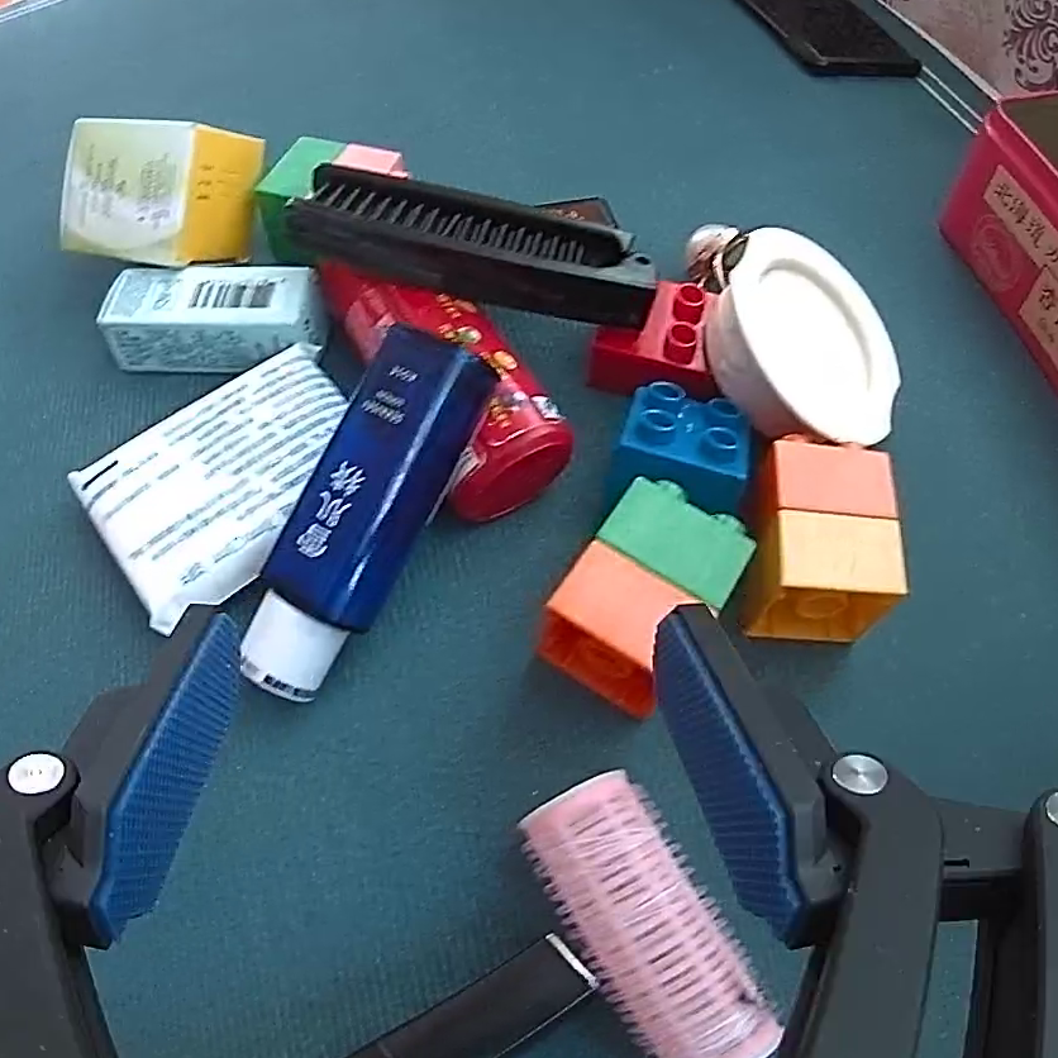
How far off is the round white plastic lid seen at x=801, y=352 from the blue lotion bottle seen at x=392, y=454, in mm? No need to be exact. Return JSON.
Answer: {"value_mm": 109}
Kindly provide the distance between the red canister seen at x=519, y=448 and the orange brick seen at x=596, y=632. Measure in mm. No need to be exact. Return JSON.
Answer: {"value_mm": 49}
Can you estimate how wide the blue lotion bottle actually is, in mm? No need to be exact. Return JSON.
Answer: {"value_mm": 26}
